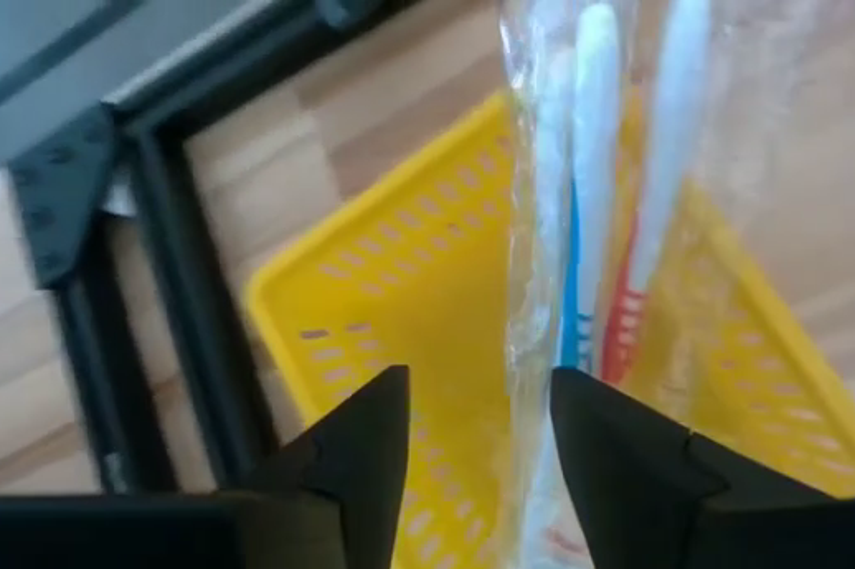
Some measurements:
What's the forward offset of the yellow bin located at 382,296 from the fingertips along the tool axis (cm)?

~7.4 centimetres

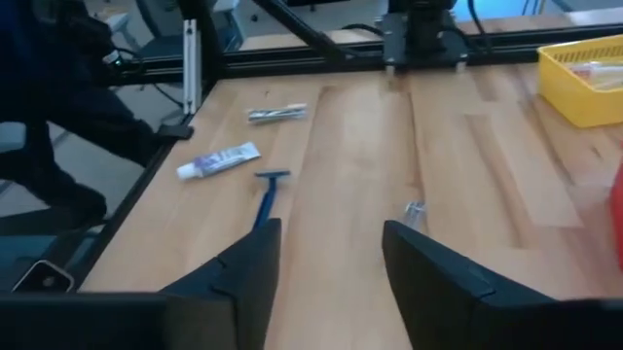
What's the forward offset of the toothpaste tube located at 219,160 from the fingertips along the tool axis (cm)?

~27.7 centimetres

